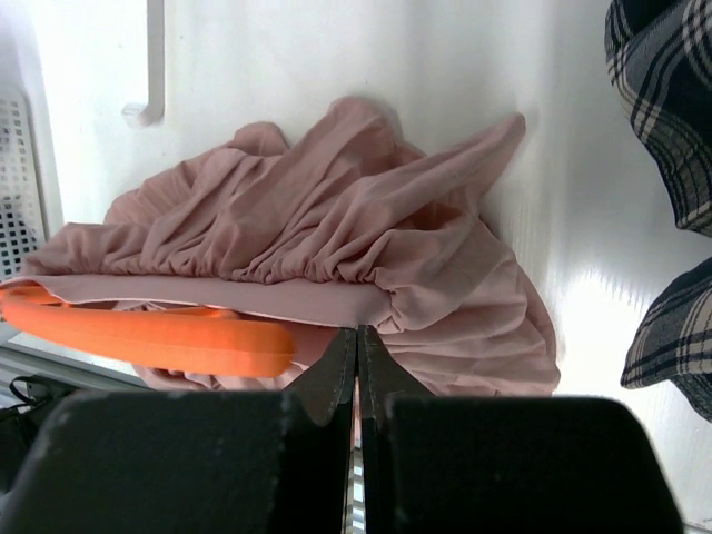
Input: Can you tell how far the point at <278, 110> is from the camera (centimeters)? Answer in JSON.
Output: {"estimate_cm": 39.5}
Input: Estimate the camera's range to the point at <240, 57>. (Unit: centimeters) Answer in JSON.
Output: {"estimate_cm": 40.0}
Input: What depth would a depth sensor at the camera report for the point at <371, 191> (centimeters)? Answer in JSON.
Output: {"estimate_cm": 28.4}
